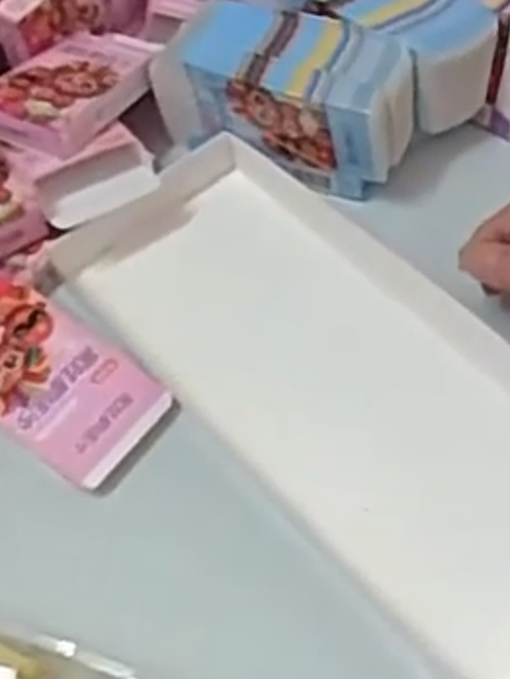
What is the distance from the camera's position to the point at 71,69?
0.65 meters

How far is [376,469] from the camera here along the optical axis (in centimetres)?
55.4

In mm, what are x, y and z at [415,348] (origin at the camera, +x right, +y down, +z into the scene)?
(84, 4, 579)

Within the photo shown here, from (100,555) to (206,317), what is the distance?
0.15 meters

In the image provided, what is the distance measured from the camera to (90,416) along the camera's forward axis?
1.870ft

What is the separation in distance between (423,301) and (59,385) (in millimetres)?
192

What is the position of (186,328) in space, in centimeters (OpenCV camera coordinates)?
(-3.7, -0.7, 62.1)

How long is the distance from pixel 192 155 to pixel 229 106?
49 mm

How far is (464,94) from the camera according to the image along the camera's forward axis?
635 millimetres

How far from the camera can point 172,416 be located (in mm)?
566

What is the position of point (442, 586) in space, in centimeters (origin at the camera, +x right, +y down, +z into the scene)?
(8.9, 11.5, 52.6)

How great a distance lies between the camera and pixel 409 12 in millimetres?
627

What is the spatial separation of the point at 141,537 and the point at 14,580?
2.36 inches

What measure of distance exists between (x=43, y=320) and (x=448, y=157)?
0.860 ft

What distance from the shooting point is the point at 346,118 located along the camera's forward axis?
1.921ft

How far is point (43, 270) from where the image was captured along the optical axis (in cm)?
63.1

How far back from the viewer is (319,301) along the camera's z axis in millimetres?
619

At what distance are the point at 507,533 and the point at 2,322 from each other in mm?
278
